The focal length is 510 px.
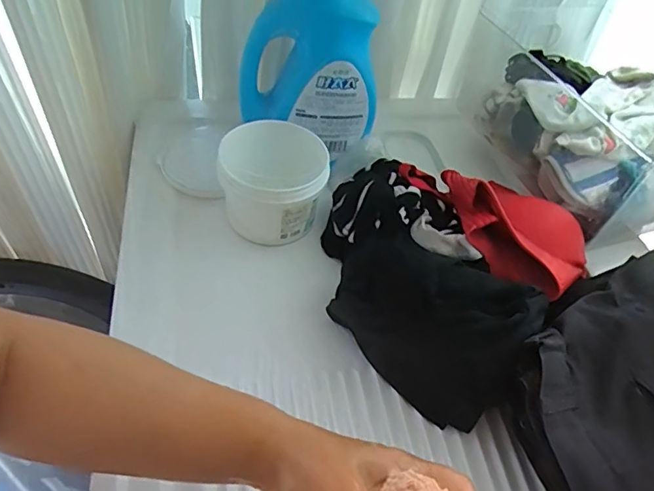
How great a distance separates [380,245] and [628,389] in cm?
25.2

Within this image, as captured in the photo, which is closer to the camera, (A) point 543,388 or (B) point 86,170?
(A) point 543,388

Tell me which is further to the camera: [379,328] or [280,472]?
[379,328]

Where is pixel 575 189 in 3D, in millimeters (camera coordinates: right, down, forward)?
(293, -66, 594)

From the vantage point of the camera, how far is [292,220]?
0.57 m

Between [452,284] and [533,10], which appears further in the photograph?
[533,10]

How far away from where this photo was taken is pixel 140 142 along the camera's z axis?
77.0cm

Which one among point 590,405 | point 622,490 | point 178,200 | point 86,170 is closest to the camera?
point 622,490

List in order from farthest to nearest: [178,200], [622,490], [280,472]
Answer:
[178,200], [622,490], [280,472]

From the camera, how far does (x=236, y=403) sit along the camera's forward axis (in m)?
0.32

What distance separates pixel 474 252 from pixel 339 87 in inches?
9.80

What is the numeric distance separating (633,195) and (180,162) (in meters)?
0.63

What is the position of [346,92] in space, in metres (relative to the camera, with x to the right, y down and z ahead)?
(0.024, -0.183, 0.607)

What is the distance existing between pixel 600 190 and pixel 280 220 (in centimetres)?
37.0

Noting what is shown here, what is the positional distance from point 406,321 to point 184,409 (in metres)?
0.20

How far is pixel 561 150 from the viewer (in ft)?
1.95

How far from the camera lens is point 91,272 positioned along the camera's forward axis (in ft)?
2.91

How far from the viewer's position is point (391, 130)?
77.6 cm

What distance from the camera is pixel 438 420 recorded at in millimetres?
478

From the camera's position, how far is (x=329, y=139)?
25.82 inches

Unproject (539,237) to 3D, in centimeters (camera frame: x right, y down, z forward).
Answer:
(22.4, -0.8, 53.5)

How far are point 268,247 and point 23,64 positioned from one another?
335mm

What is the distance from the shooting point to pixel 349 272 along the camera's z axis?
1.682 ft
